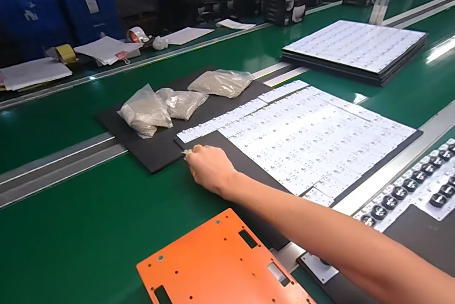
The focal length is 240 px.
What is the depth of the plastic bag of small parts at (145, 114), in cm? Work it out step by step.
Edges: (139, 89), (171, 127)
True size ≈ 14.2 cm
Size in pixels = √((171 - 139)² + (127 - 89)²) = 50 px
Distance from the camera = focal length · true size / size in pixels = 240 · 14.2 / 50 = 68.2 cm
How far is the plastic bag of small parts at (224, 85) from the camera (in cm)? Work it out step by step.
Edges: (187, 89), (253, 77)
True size ≈ 22.5 cm
Size in pixels = √((253 - 187)² + (89 - 77)²) = 67 px
Distance from the camera = focal length · true size / size in pixels = 240 · 22.5 / 67 = 80.6 cm
